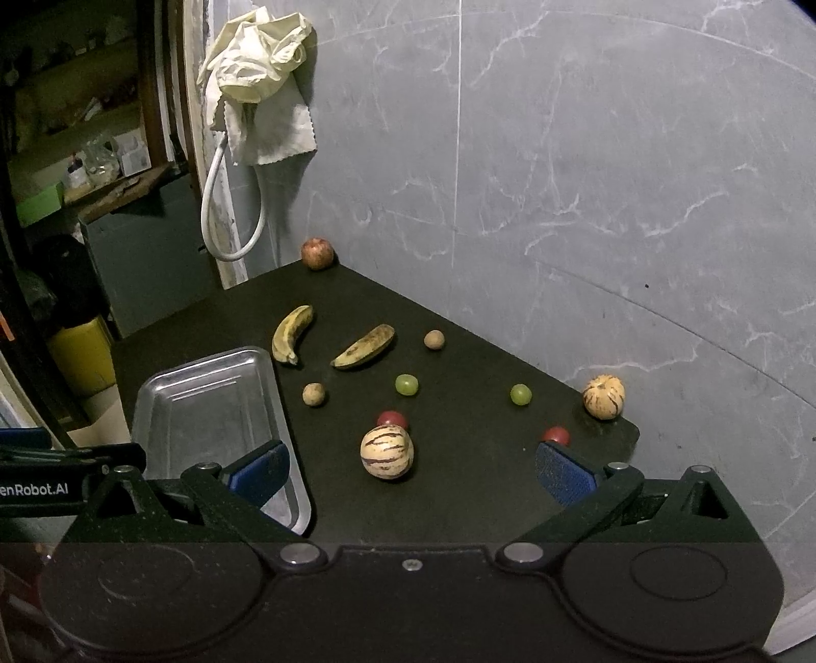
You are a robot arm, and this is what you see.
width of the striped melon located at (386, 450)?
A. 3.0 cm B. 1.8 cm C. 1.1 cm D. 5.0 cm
D. 5.0 cm
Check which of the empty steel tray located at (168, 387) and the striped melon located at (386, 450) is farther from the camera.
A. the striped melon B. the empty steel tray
B. the empty steel tray
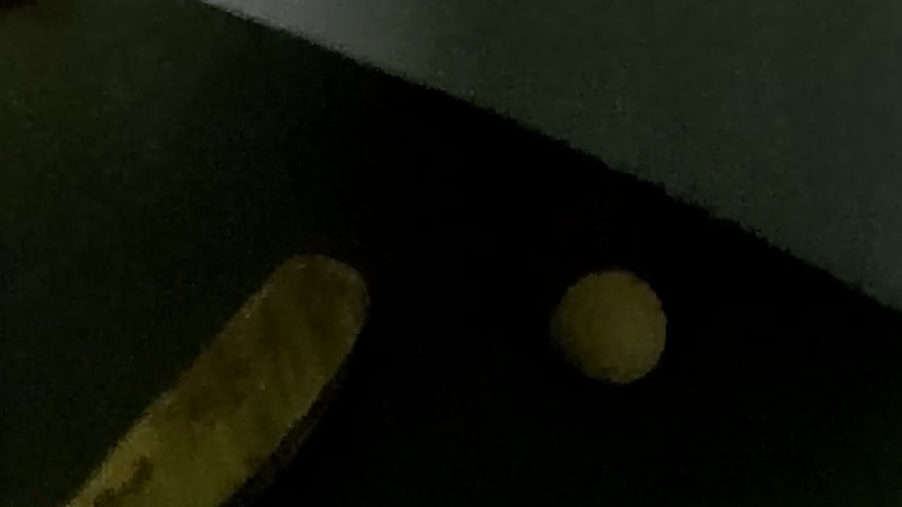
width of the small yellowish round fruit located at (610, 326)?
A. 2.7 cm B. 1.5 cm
A. 2.7 cm
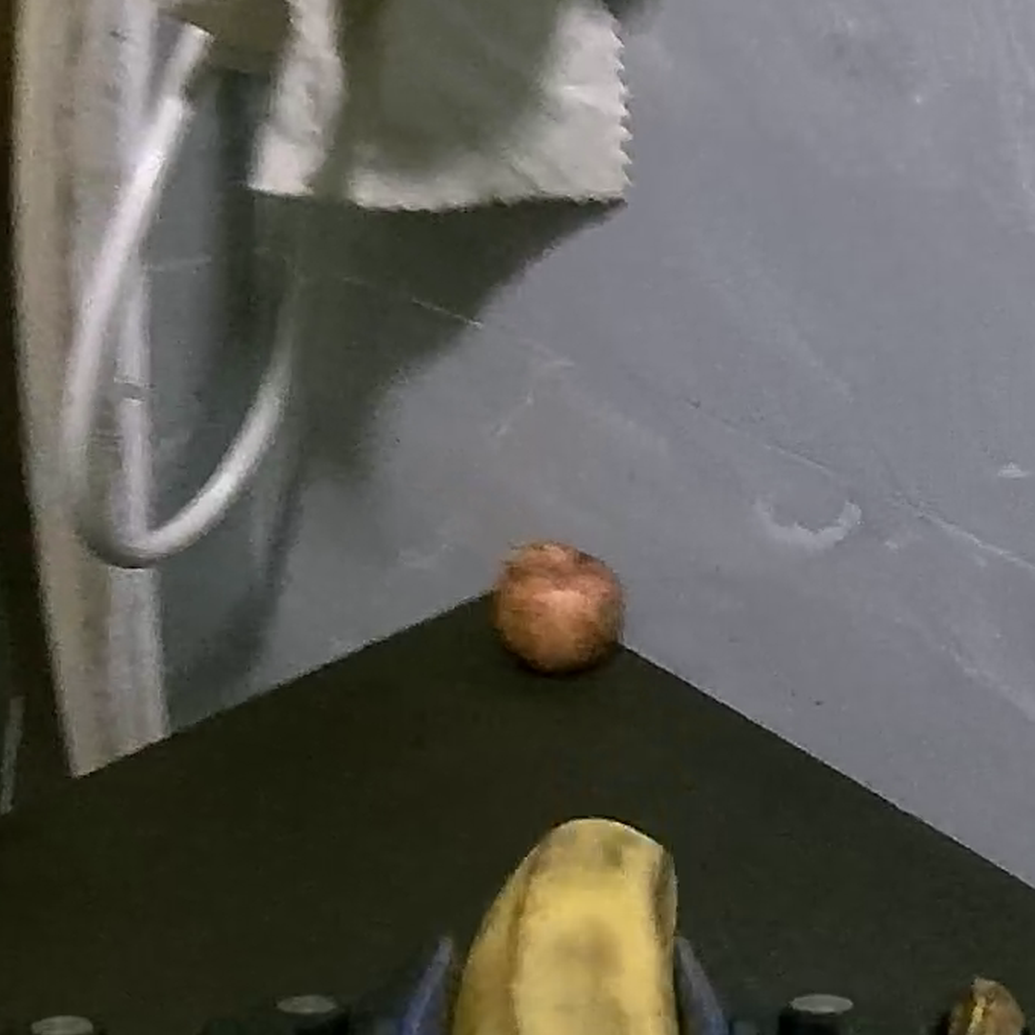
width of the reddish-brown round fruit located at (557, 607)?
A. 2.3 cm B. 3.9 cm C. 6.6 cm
C. 6.6 cm
